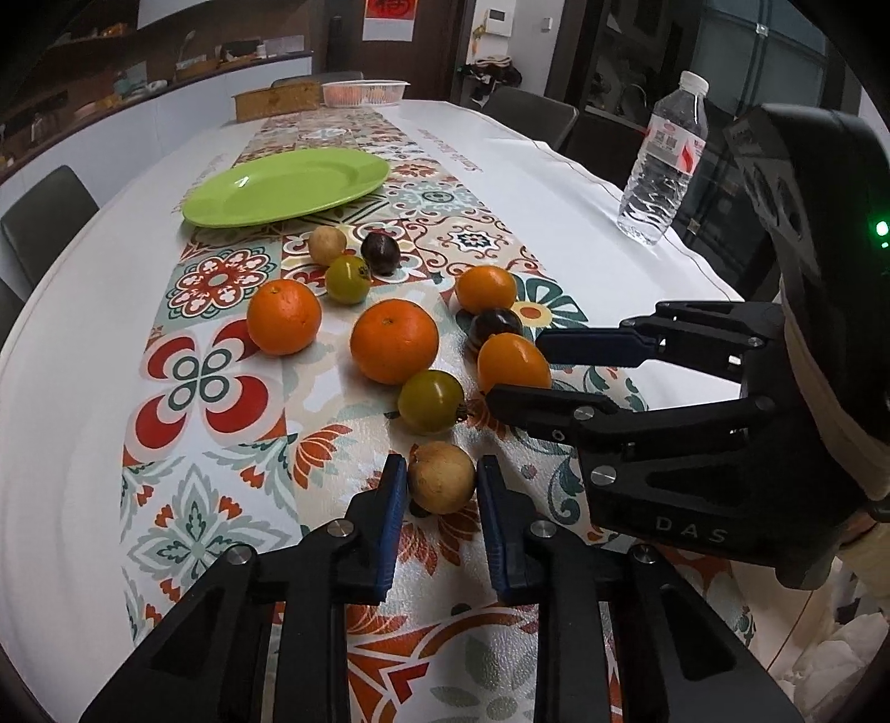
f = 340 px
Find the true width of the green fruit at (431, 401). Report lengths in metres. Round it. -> Something like 0.03 metres.
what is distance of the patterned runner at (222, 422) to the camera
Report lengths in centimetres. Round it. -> The camera is 14 centimetres from the patterned runner at (222, 422).
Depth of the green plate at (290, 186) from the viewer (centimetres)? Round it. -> That's 30 centimetres.
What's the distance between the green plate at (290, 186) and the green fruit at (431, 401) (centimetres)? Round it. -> That's roughly 31 centimetres.
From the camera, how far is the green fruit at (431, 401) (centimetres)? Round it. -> Its depth is about 14 centimetres.
